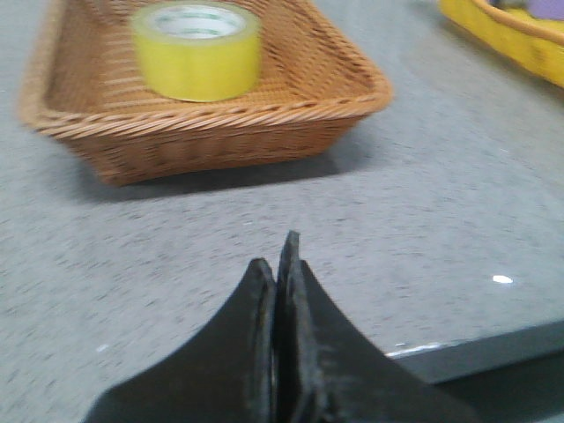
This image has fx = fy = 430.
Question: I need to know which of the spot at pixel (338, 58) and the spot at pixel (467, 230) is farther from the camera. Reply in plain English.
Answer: Of the spot at pixel (338, 58) and the spot at pixel (467, 230), the camera is farther from the spot at pixel (338, 58).

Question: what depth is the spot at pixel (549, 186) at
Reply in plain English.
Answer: The spot at pixel (549, 186) appears at a camera distance of 0.331m.

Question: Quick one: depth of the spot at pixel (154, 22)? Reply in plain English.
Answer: The spot at pixel (154, 22) is at a depth of 0.379m.

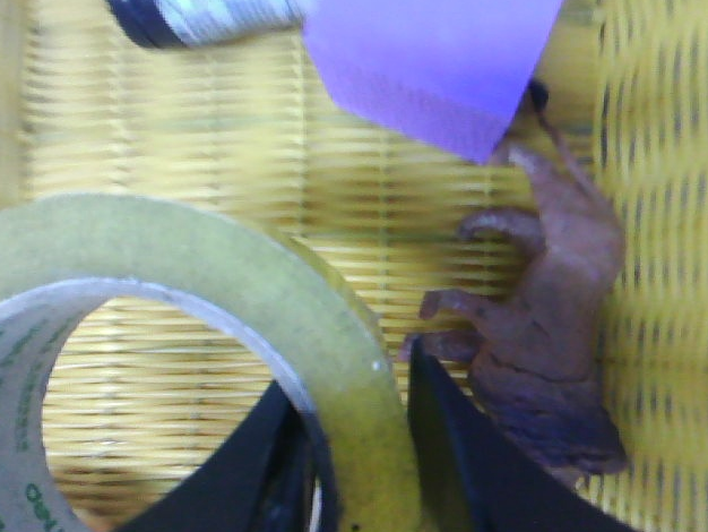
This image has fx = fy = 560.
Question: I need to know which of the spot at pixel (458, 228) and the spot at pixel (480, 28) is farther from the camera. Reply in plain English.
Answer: Of the spot at pixel (458, 228) and the spot at pixel (480, 28), the camera is farther from the spot at pixel (458, 228).

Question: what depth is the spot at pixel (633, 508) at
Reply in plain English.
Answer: The spot at pixel (633, 508) appears at a camera distance of 0.185m.

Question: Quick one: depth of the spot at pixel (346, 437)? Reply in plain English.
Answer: The spot at pixel (346, 437) is at a depth of 0.093m.

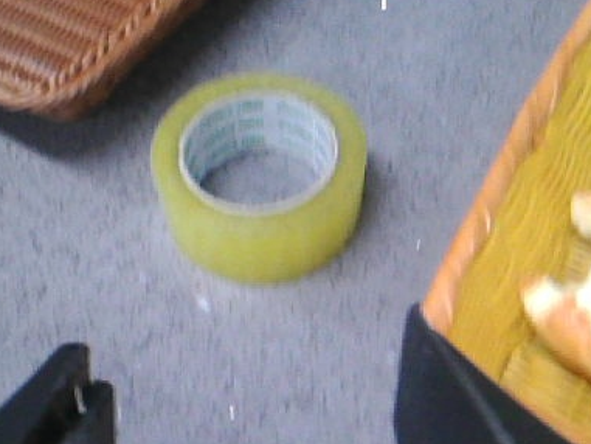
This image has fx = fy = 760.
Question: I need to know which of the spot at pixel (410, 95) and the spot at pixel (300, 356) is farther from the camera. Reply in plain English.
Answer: Of the spot at pixel (410, 95) and the spot at pixel (300, 356), the camera is farther from the spot at pixel (410, 95).

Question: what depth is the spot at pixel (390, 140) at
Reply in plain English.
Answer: The spot at pixel (390, 140) appears at a camera distance of 0.453m.

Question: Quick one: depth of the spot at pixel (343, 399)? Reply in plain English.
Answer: The spot at pixel (343, 399) is at a depth of 0.366m.

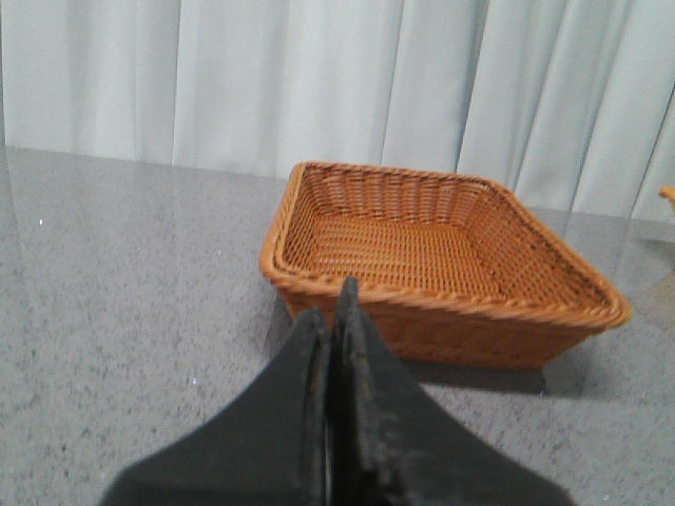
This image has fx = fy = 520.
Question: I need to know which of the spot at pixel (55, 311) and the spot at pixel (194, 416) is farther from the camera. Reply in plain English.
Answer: Of the spot at pixel (55, 311) and the spot at pixel (194, 416), the camera is farther from the spot at pixel (55, 311).

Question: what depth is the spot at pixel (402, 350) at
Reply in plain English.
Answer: The spot at pixel (402, 350) appears at a camera distance of 0.346m.

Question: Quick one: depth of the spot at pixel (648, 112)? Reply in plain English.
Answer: The spot at pixel (648, 112) is at a depth of 0.752m.

